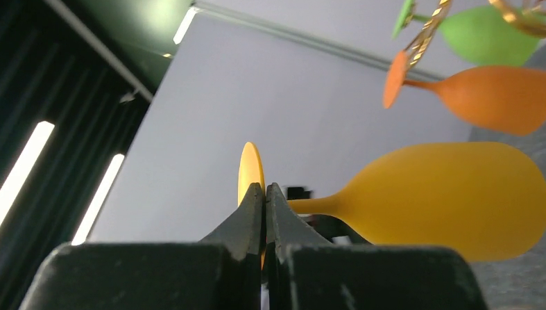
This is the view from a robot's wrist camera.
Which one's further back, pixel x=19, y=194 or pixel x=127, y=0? pixel x=19, y=194
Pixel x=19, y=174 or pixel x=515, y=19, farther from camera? pixel x=19, y=174
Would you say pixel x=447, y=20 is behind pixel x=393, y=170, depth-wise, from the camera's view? yep
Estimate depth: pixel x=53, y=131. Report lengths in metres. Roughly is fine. 2.0 m
